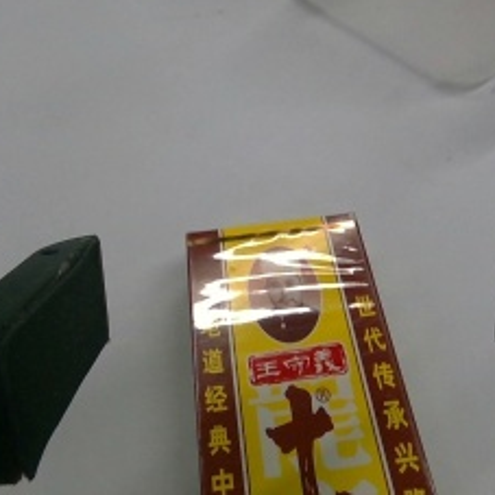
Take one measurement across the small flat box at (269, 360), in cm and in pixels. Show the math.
Real size ≈ 5.7 cm
Edges: (195, 365), (393, 353)
Size in the image = √((393 - 195)² + (365 - 353)²) = 198 px
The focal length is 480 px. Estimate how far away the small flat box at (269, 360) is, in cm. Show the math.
Distance from the camera = focal length · real size / size in the image = 480 · 5.7 / 198 = 13.8 cm
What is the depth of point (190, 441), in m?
0.149
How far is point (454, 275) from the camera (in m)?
0.178
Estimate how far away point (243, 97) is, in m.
0.234
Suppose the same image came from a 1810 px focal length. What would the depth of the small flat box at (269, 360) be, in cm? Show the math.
Distance from the camera = focal length · real size / size in the image = 1810 · 5.7 / 198 = 52.1 cm
